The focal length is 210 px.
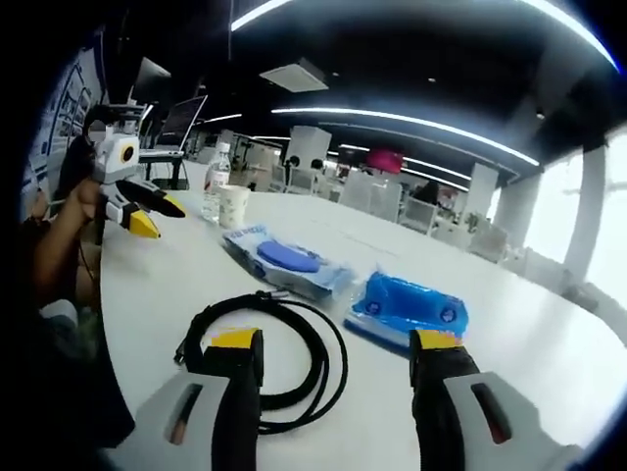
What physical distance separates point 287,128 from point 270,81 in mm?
1768

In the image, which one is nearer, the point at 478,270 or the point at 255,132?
the point at 478,270

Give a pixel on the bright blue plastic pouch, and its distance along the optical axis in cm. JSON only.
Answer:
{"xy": [407, 306], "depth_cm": 21.5}

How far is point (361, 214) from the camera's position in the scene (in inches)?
43.17

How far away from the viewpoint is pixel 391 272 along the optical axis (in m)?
0.416

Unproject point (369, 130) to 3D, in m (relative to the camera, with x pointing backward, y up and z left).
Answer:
(-4.987, 2.896, -0.968)

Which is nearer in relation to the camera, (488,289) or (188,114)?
(488,289)

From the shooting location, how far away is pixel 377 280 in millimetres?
232

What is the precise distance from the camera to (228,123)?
15.078 feet

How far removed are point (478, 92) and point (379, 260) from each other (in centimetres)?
323.6

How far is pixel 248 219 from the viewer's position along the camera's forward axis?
504 mm

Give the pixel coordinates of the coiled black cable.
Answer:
(279, 343)

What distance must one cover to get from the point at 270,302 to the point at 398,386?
6.07 inches

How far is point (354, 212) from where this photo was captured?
108.9 centimetres

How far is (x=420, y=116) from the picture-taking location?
131.13 inches

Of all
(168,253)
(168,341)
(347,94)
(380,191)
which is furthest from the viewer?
(347,94)

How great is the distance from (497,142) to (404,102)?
2.117 m

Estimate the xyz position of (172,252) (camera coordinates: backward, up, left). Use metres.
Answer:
(-0.249, -0.020, 0.246)

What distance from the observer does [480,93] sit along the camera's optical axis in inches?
73.44
